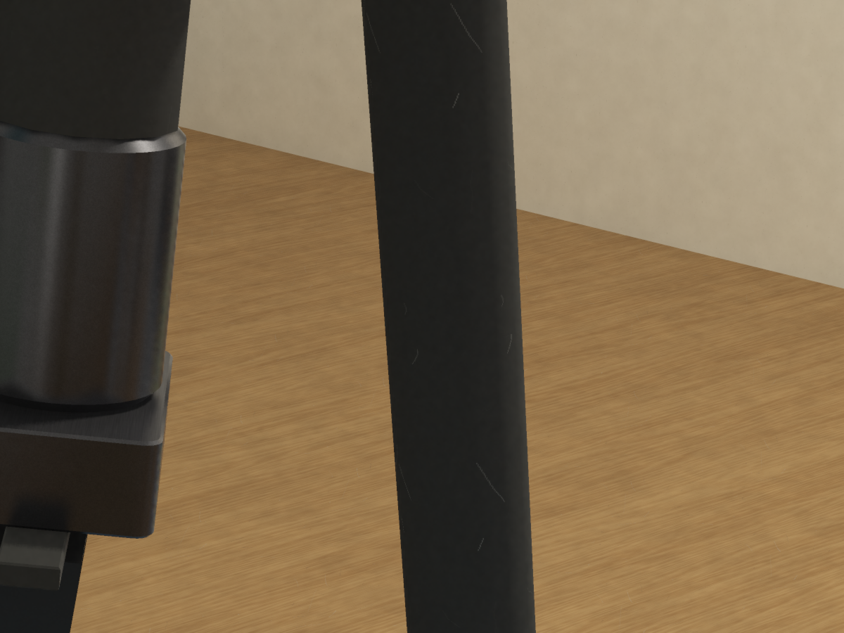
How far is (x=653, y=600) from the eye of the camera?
341.1 centimetres

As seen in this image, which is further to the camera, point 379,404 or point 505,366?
point 379,404

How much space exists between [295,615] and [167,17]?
2.705 m

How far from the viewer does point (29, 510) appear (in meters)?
0.681

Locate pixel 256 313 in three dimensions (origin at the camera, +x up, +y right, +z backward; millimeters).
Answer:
(5, -264, -4460)

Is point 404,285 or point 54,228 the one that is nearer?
point 54,228

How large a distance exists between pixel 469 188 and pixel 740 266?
3.841 m

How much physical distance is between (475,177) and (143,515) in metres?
0.302

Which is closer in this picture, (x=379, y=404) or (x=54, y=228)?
(x=54, y=228)

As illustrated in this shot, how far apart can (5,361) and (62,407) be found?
18mm

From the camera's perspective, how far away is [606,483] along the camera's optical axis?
12.405 feet

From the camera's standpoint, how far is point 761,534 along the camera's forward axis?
142.55 inches

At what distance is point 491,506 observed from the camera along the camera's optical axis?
101.9cm

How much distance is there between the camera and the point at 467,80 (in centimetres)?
93.8

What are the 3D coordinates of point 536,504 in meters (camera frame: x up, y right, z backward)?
(-0.249, 0.151, -3.702)

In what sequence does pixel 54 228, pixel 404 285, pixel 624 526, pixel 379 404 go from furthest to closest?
pixel 379 404, pixel 624 526, pixel 404 285, pixel 54 228

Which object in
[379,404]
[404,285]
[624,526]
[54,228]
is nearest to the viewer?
[54,228]

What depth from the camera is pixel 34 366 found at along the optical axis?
2.251 ft

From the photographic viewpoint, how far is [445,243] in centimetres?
96.5

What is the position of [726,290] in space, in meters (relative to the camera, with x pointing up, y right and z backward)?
(0.044, 0.504, -4.633)

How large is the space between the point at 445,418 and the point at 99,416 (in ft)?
1.047

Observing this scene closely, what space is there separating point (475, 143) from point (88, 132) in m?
0.294

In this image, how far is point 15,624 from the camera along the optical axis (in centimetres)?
68.9
